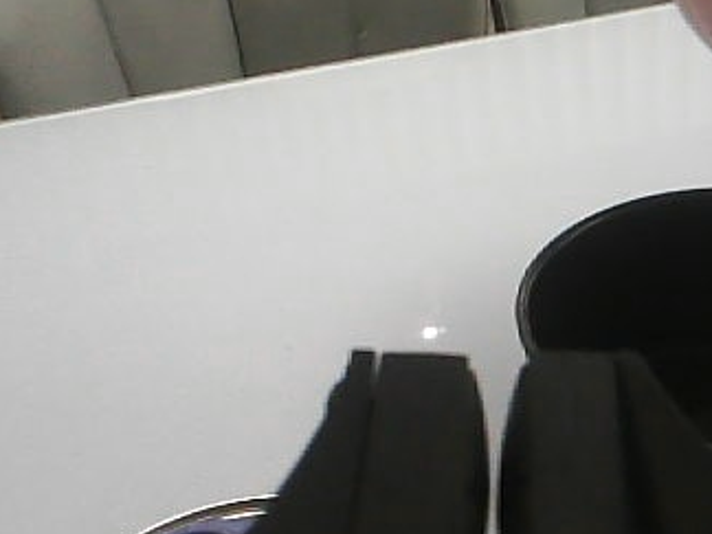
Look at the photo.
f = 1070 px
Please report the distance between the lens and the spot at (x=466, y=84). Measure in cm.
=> 82.8 cm
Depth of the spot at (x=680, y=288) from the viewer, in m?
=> 0.476 m
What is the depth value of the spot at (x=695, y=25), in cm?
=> 33.0 cm
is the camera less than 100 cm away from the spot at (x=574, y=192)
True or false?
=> true
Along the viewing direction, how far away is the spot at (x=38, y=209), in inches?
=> 29.3 in
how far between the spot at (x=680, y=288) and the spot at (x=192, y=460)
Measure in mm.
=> 234 mm
